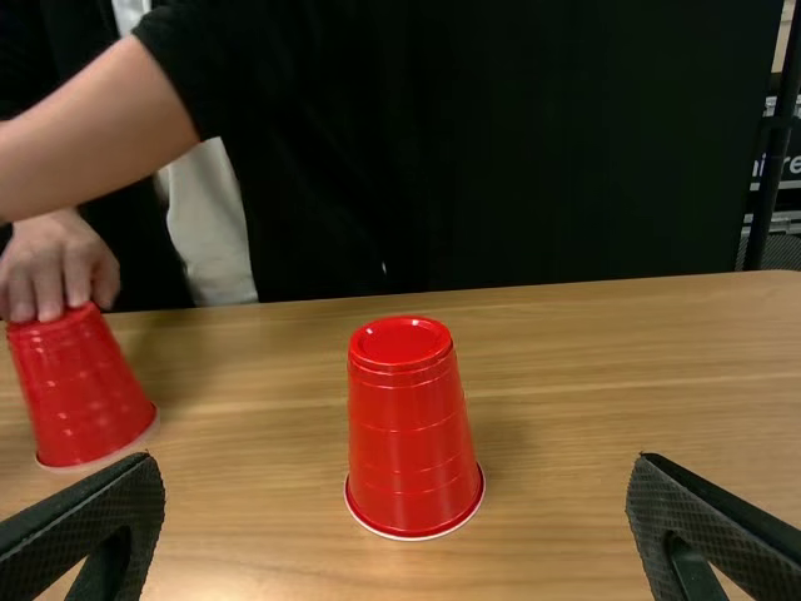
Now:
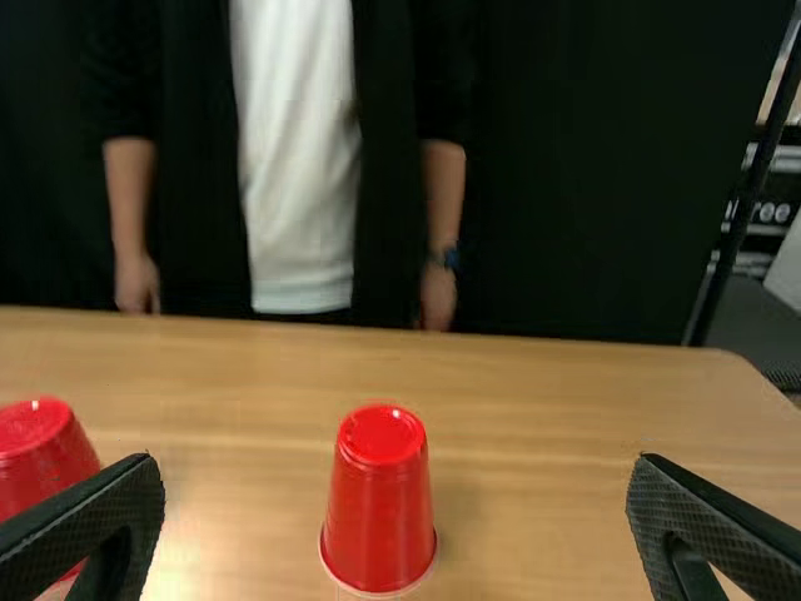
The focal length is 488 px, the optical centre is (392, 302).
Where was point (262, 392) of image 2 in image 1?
[276, 360]
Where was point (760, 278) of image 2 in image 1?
[798, 234]
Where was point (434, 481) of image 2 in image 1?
[473, 421]
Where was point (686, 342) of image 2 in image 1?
[737, 272]
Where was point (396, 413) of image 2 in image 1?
[415, 322]
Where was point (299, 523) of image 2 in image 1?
[323, 476]
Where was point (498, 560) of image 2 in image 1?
[558, 490]
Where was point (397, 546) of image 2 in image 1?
[434, 474]
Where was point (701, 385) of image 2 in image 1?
[764, 302]
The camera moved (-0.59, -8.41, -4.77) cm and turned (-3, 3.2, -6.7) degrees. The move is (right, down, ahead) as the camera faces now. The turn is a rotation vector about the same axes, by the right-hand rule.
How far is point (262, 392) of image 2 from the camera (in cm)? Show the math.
In image 1: (276, 360)
Lens distortion: small
With the camera's turn undone = (276, 360) rotated by (3, -3.2, 6.7) degrees = (243, 319)
Shift in y = 319 - 392 = -73 px
Pixels from centre = 319 - 302 = 17 px
Depth = (focal length · move down - pixels from centre · move ahead) / shift = (488 · (-8.41) - 17 · (-4.77)) / (-73) = (-4104.08 - (-81.09)) / (-73) = -4022.99 / (-73) = 55.1 cm
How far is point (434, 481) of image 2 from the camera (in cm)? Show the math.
In image 1: (473, 421)
Lens distortion: small
With the camera's turn undone = (473, 421) rotated by (3, -3.2, 6.7) degrees = (432, 400)
Shift in y = 400 - 481 = -81 px
Pixels from centre = 400 - 302 = 98 px
Depth = (focal length · move down - pixels from centre · move ahead) / shift = (488 · (-8.41) - 98 · (-4.77)) / (-81) = (-4104.08 - (-467.46)) / (-81) = -3636.62 / (-81) = 44.9 cm
